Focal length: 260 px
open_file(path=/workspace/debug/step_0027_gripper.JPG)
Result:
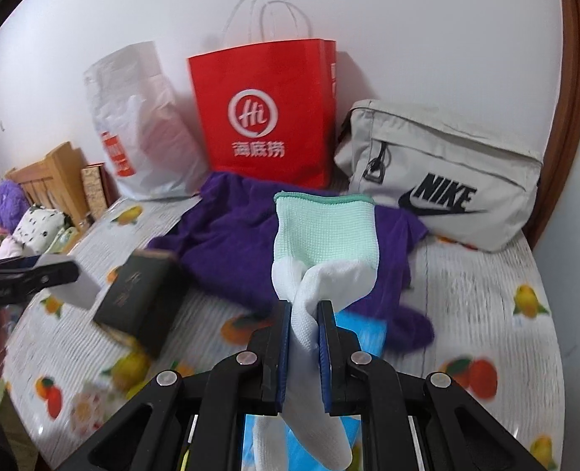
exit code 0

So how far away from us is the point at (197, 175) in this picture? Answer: approximately 49.6 cm
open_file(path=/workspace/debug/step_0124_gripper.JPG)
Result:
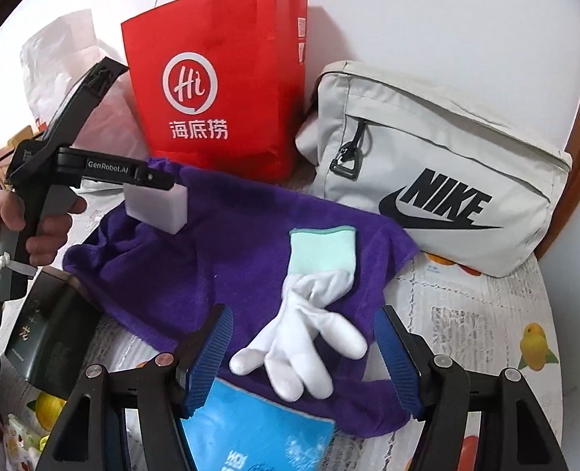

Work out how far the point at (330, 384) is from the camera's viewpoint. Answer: approximately 15.2 cm
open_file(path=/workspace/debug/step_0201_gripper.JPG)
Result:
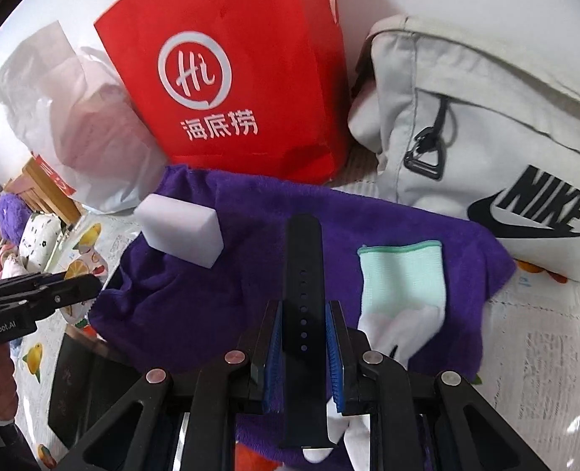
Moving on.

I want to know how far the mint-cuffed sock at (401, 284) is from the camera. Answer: approximately 18.3 cm
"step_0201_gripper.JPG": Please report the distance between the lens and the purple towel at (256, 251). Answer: approximately 24.5 cm
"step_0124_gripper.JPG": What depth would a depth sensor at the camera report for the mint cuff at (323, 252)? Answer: approximately 25.8 cm
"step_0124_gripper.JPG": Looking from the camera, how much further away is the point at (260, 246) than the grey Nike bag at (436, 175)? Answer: approximately 6.2 cm
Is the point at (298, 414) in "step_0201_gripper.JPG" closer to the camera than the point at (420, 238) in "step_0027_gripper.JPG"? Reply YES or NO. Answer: YES
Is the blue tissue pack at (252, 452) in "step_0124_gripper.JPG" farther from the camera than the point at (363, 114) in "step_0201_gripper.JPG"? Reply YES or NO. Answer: NO
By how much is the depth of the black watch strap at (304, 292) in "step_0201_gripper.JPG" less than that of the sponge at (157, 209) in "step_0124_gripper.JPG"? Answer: 14.0 cm
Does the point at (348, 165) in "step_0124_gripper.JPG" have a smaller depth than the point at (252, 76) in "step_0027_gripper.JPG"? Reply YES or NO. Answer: YES
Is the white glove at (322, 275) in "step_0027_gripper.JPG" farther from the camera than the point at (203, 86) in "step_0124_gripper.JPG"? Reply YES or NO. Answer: NO
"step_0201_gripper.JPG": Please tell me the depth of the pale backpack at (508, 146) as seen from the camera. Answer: approximately 12.4 cm
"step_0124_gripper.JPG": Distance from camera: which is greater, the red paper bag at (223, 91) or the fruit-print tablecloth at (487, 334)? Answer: the red paper bag
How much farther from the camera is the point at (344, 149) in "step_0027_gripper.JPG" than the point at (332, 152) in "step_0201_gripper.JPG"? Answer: 16.9 cm
